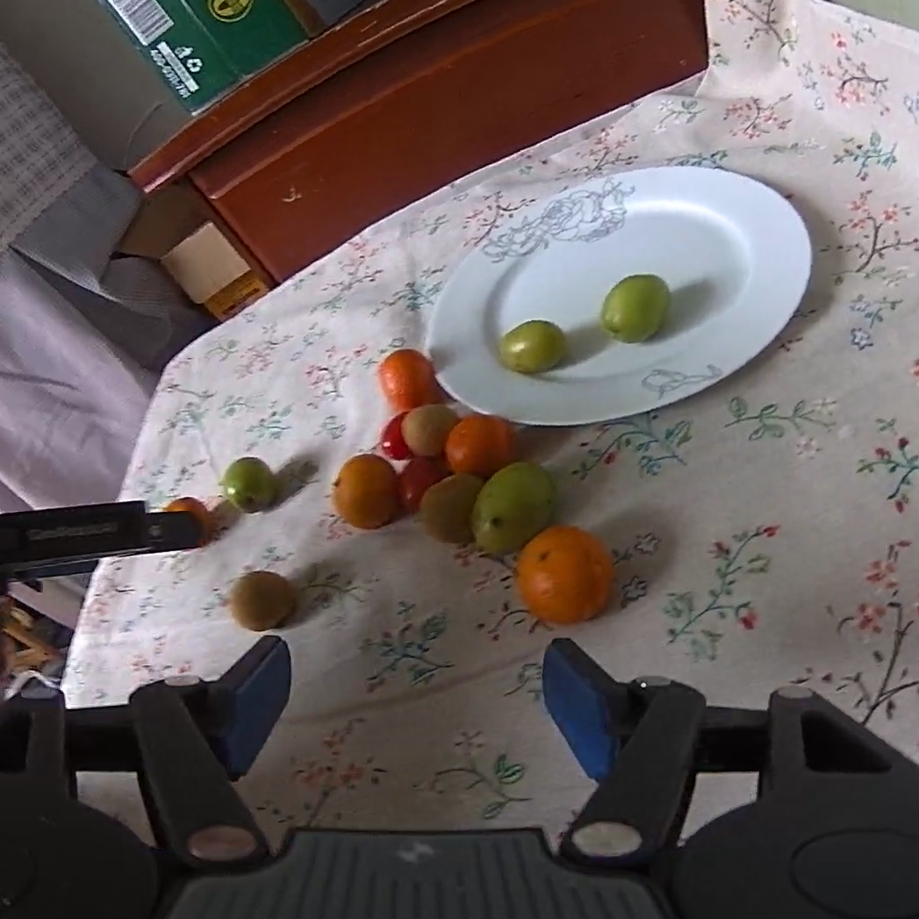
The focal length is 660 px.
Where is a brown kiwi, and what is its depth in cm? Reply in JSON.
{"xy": [263, 598], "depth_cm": 29.4}
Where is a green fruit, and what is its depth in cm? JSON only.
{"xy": [634, 309], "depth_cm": 26.7}
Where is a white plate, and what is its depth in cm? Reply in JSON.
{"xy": [731, 249], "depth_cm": 28.6}
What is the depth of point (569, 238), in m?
0.362
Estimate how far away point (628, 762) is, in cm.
7.1
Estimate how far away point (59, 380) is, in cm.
65.1
